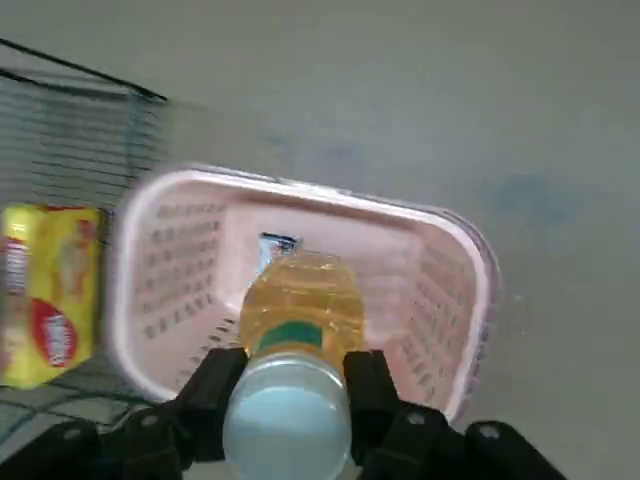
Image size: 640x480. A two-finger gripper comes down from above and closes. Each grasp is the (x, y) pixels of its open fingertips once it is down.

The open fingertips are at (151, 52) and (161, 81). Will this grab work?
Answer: No

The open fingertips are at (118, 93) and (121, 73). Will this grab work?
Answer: Yes

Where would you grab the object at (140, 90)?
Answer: [[111, 93], [117, 69]]

